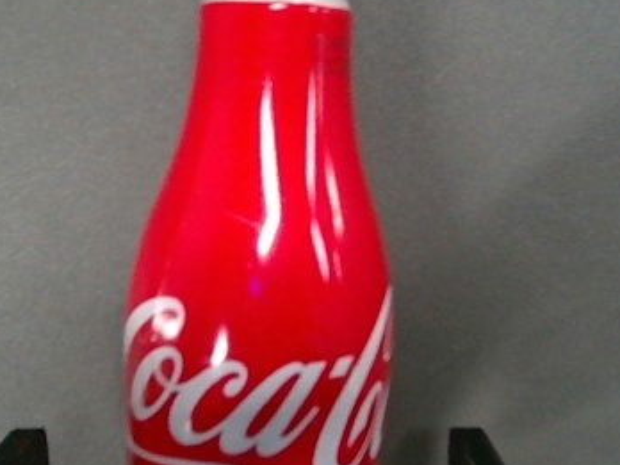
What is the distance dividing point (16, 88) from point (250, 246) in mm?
73

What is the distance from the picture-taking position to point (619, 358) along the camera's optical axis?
0.166 meters

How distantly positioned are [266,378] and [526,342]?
0.076m

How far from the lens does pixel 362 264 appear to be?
12.3cm

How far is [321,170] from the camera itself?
119 mm

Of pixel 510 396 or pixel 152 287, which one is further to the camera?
pixel 510 396

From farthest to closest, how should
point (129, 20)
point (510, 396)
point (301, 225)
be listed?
point (510, 396) > point (129, 20) > point (301, 225)

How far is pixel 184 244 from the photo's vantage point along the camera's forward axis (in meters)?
0.118

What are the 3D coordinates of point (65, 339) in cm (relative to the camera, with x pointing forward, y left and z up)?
(16.1, 5.8, -2.5)

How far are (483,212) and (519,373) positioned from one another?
4.0 cm

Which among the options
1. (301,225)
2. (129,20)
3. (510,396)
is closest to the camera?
(301,225)

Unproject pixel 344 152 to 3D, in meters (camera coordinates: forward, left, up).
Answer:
(0.123, -0.006, 0.014)

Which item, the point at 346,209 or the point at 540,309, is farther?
the point at 540,309

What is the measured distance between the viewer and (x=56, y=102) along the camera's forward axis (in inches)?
5.87

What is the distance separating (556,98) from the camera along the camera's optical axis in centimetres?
15.2

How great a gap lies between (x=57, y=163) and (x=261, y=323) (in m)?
0.069

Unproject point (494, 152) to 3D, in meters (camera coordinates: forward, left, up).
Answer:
(0.154, -0.041, 0.018)

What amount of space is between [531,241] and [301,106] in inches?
2.77

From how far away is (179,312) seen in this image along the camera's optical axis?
0.384ft

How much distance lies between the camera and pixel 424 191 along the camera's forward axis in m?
0.156

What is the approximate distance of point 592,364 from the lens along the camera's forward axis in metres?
0.166
